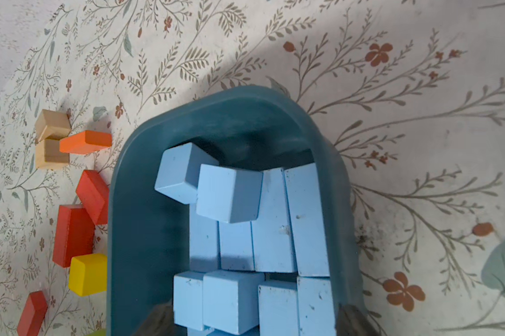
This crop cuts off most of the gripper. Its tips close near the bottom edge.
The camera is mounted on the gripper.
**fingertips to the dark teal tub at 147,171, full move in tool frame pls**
Left 8.2 cm, down 2.1 cm, forward 13.0 cm

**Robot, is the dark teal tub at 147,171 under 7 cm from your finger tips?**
No

